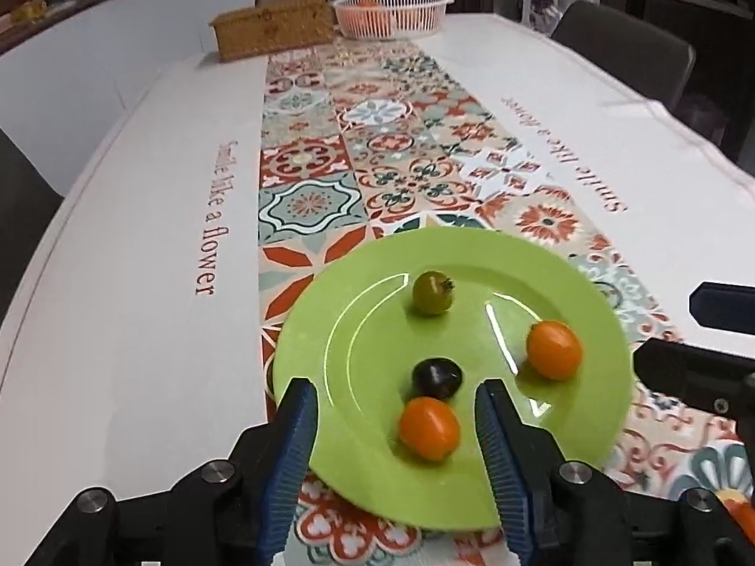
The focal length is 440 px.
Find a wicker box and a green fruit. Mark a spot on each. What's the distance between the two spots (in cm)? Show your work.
Wicker box: pixel (273, 27), depth ~ 78.5 cm
Green fruit: pixel (434, 291), depth ~ 28.0 cm
Gap across the image ~ 60.1 cm
Depth gap = 78.5 - 28.0 = 50.5 cm
Total distance = sqrt(gap across the image**2 + depth gap**2) = sqrt(60.1**2 + 50.5**2) = 78.5 cm
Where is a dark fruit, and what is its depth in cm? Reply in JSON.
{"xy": [435, 377], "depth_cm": 23.5}
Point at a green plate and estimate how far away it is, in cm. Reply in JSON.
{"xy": [588, 401], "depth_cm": 23.0}
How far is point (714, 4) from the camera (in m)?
1.527
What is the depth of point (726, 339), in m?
0.265
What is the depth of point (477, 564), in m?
0.184
